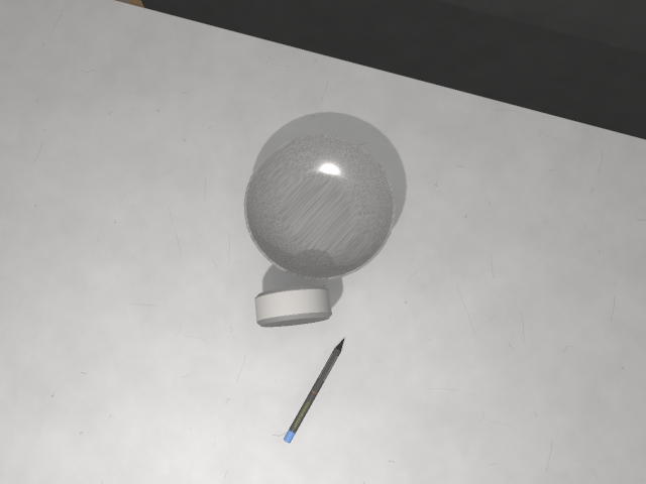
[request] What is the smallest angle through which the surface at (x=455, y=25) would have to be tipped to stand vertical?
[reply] 0°.
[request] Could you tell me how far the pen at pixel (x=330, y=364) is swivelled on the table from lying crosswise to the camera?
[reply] 60°.
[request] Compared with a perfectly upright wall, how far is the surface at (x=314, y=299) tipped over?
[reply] 55°.
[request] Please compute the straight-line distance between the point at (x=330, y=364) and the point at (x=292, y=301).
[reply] 4.3 inches.
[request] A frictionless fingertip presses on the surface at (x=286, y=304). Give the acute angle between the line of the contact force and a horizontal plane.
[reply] 80°.
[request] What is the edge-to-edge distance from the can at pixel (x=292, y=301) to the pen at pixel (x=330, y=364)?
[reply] 1.4 inches.
